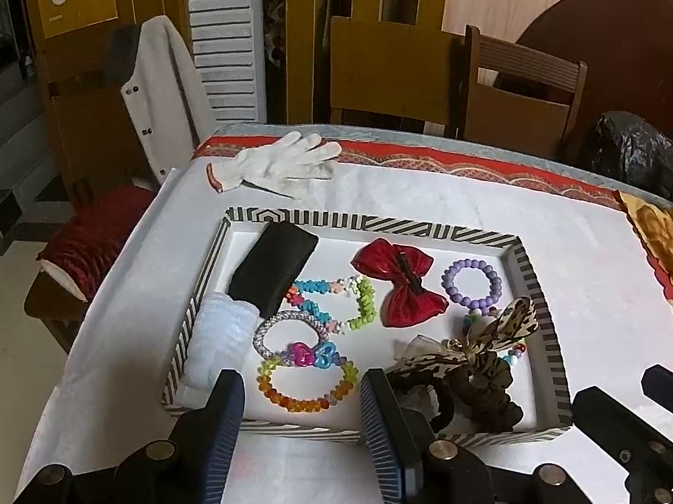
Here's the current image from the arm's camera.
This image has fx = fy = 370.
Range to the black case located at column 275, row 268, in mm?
About 346 mm

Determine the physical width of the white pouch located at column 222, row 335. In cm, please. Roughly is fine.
About 5 cm

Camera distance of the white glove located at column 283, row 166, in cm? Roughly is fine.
About 50 cm

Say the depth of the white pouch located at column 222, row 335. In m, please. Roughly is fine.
About 0.29 m

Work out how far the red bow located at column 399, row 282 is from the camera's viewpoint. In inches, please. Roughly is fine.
About 14 in

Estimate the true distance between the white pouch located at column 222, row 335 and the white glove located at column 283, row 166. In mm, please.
About 291 mm

